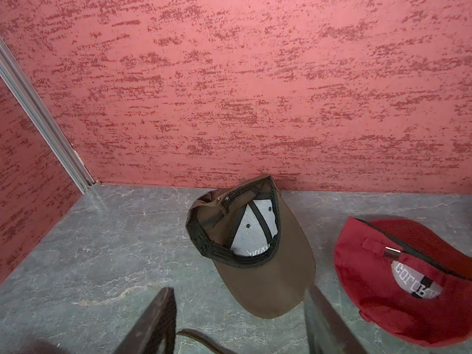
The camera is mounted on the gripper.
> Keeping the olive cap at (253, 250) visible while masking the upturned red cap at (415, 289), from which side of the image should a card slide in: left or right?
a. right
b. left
a
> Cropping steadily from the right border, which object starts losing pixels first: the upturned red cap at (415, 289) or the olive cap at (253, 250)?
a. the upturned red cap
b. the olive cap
a
